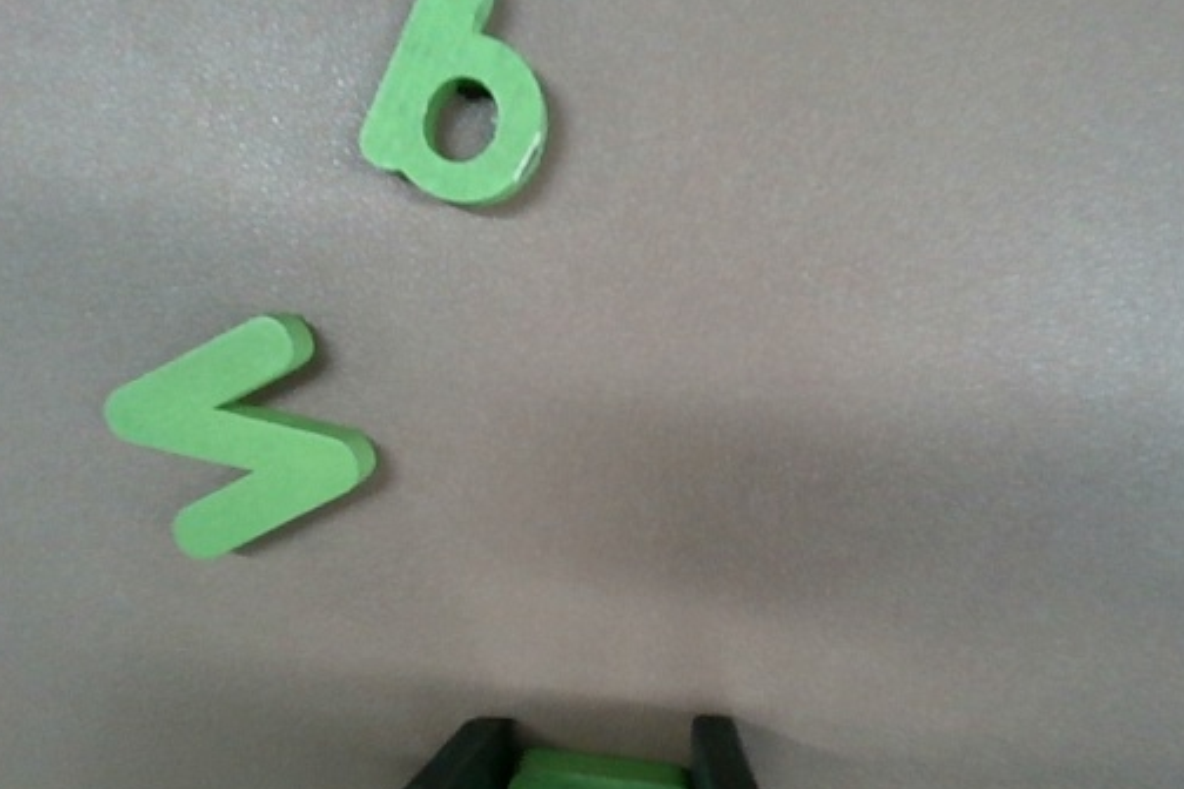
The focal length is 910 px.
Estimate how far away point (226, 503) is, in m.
0.140
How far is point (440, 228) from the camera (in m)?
0.142
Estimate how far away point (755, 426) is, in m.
0.147
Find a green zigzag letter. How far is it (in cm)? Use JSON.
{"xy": [186, 409], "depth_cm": 13.8}
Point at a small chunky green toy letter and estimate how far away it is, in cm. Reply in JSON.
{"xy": [442, 57], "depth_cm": 13.0}
